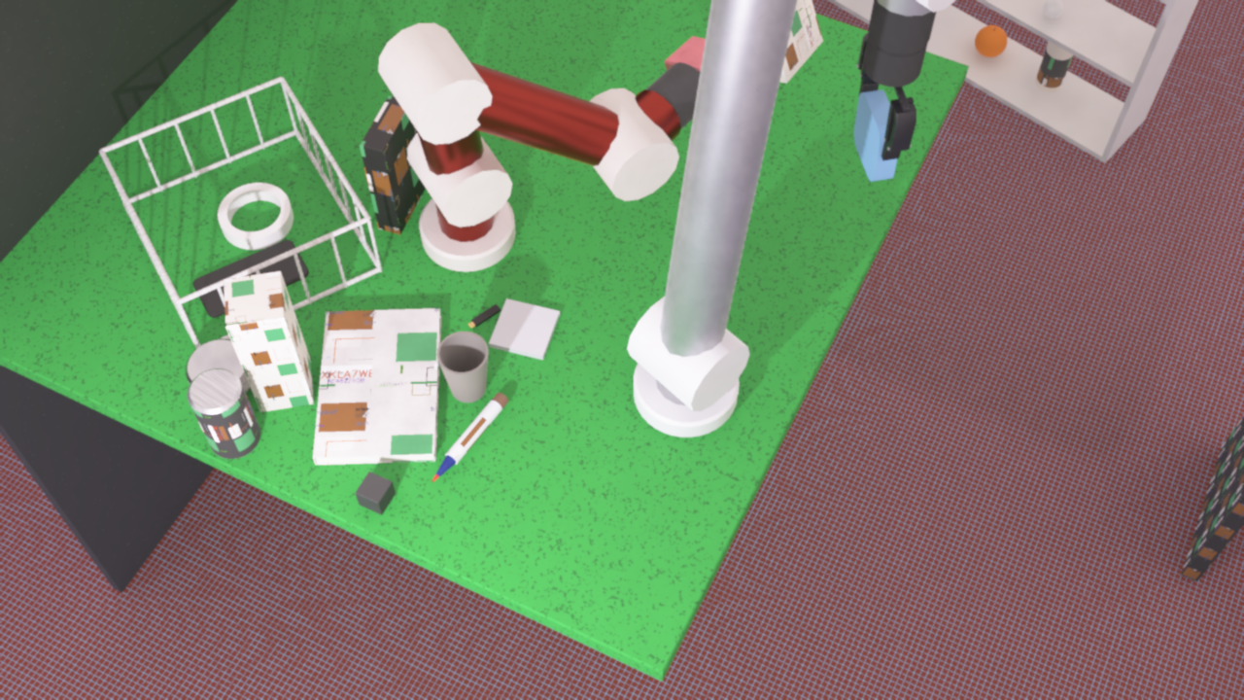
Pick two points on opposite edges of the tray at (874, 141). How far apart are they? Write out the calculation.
True size ~ 10.8 cm
Edge pixels: (868, 92), (879, 179)
Apparent size = sqrt((879 - 868)**2 + (179 - 92)**2) = 88 px
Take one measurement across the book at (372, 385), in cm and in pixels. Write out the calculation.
True size ~ 15.5 cm
Edge pixels: (320, 384), (437, 388)
Apparent size = sqrt((437 - 320)**2 + (388 - 384)**2) = 117 px
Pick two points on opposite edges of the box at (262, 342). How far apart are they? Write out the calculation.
True size ~ 8.4 cm
Edge pixels: (236, 352), (301, 330)
Apparent size = sqrt((301 - 236)**2 + (352 - 330)**2) = 69 px
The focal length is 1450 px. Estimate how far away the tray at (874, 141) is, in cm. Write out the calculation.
Depth = focal length * true size / apparent size = 1450 * 10.8 / 88 = 178.0 cm
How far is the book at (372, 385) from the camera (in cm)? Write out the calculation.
Depth = focal length * true size / apparent size = 1450 * 15.5 / 117 = 192.1 cm
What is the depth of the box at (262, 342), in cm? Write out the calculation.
Depth = focal length * true size / apparent size = 1450 * 8.4 / 69 = 176.5 cm
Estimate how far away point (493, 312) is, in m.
1.980
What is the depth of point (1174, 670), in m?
2.621
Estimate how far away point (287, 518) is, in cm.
278.5
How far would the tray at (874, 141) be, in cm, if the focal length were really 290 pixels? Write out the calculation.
Depth = focal length * true size / apparent size = 290 * 10.8 / 88 = 35.6 cm
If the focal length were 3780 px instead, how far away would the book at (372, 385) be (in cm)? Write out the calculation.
Depth = focal length * true size / apparent size = 3780 * 15.5 / 117 = 500.8 cm
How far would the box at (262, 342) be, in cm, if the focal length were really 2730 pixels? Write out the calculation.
Depth = focal length * true size / apparent size = 2730 * 8.4 / 69 = 332.3 cm
